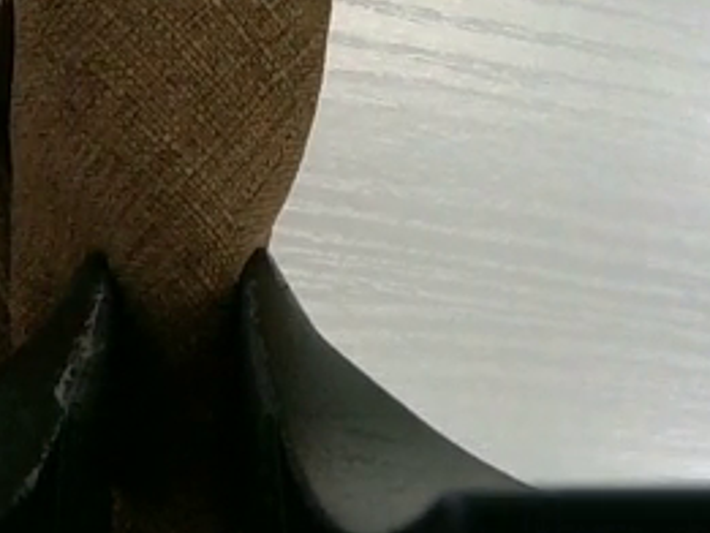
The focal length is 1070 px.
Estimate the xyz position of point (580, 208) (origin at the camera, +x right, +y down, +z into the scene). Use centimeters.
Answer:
(3.8, -1.0, 19.1)

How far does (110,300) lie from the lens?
0.416 ft

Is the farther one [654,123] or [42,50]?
[654,123]

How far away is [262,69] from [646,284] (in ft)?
0.317

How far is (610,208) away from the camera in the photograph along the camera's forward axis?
0.193 metres

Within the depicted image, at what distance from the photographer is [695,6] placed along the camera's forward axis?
194mm

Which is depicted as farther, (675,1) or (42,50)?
(675,1)

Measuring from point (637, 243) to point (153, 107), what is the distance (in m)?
0.104

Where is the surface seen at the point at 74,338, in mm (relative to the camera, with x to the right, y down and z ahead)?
(-29, 8, 110)

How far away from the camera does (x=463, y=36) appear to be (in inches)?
7.01

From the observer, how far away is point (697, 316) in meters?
0.203

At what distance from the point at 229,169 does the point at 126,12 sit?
0.074ft

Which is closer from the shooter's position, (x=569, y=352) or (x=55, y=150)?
(x=55, y=150)

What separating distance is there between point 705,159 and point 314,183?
0.242 feet

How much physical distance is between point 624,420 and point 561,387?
14 mm

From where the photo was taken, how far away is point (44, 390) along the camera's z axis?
3.76 inches

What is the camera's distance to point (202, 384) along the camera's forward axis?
0.132 m

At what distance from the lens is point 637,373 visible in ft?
0.657

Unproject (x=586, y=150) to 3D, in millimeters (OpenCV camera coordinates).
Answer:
(39, -20, 190)

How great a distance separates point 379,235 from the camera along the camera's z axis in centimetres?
17.7

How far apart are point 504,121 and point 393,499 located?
11.8 centimetres
